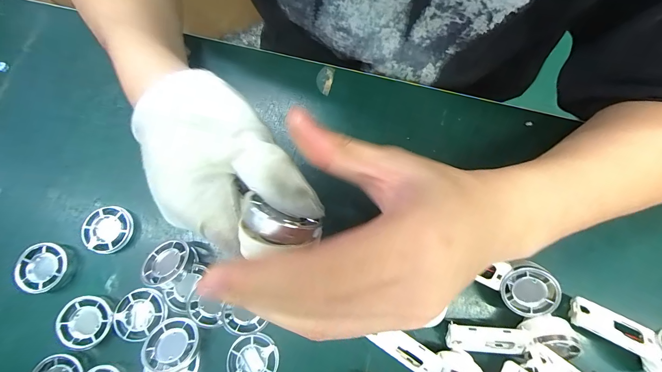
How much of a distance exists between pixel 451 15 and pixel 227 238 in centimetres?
26.1

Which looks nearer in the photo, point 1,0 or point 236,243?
point 236,243

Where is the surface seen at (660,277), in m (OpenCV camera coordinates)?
(0.288, 0.080, 0.263)

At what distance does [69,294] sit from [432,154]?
0.34 m

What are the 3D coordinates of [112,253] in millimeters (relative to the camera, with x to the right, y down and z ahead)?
(-184, 57, 253)

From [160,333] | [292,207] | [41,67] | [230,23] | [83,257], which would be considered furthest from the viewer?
[230,23]

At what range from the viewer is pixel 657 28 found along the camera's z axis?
189 millimetres

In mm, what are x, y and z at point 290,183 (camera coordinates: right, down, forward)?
(-20, -1, 145)

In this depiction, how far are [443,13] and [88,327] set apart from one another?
1.279 feet

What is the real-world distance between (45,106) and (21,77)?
0.05 meters

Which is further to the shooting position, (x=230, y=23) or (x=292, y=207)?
(x=230, y=23)

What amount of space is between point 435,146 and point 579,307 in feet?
0.57

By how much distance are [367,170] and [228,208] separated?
70 millimetres

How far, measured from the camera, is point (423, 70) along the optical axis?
305 mm

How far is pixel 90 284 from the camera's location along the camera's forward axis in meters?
0.25

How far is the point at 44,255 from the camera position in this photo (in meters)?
0.25

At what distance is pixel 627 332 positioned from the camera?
0.765 feet

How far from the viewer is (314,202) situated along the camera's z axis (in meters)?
0.14

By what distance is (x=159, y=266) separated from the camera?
0.23m

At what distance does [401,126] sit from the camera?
0.29 m

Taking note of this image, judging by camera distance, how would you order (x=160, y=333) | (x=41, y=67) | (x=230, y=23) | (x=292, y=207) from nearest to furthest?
(x=292, y=207), (x=160, y=333), (x=41, y=67), (x=230, y=23)

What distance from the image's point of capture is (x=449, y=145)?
285 millimetres
